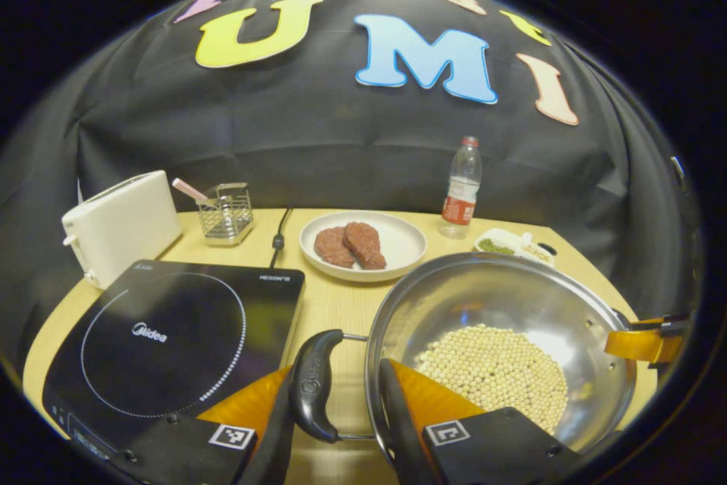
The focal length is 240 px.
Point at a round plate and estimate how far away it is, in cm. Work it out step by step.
Location: (400, 237)
Opposite edges: (301, 246), (426, 246)
Apparent span = 426 - 301 = 125 px
Real span: about 20.9 cm
Distance from the camera = focal length * real span / apparent span = 240 * 20.9 / 125 = 40.1 cm
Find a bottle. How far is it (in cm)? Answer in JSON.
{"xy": [465, 167], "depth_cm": 36.0}
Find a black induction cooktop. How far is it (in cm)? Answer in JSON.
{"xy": [182, 334], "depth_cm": 17.8}
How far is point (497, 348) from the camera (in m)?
0.197
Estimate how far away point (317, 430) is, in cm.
8.5
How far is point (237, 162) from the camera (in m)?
0.492
